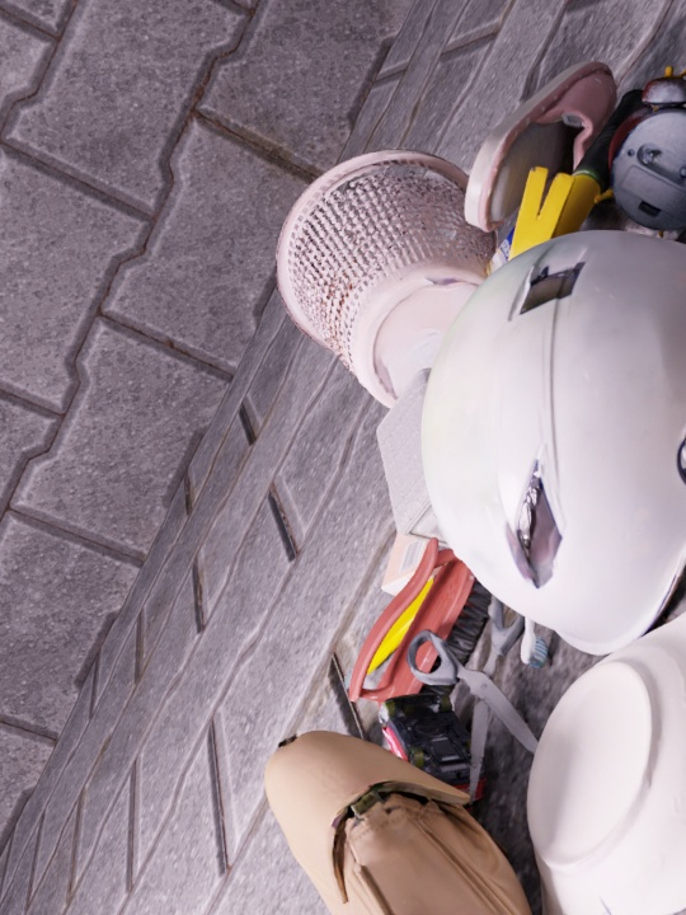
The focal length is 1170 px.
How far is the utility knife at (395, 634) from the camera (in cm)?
101.0
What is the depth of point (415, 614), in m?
0.846
